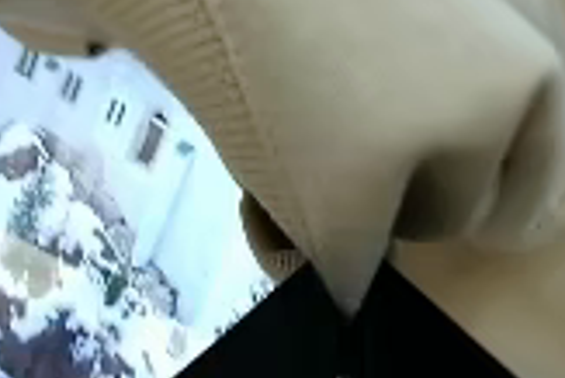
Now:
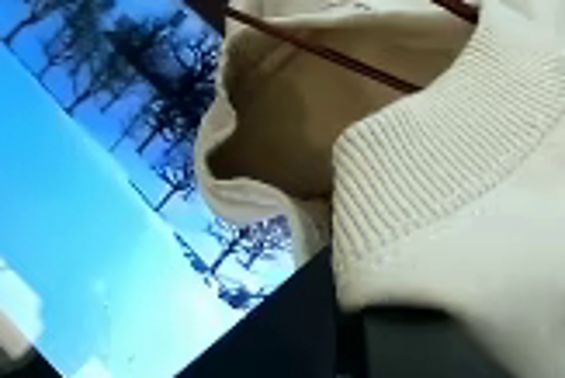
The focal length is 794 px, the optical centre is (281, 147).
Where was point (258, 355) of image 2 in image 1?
on the gripper
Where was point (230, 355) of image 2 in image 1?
on the gripper
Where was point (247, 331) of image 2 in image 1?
on the gripper
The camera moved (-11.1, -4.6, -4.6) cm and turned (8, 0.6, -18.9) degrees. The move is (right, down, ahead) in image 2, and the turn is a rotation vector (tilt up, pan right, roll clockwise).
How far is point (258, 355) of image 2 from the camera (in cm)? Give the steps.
In image 1: it moves with the camera, so can't triangulate
Estimated depth ≈ 11.4 cm
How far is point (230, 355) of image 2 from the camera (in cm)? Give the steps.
In image 1: it moves with the camera, so can't triangulate
Estimated depth ≈ 11.4 cm
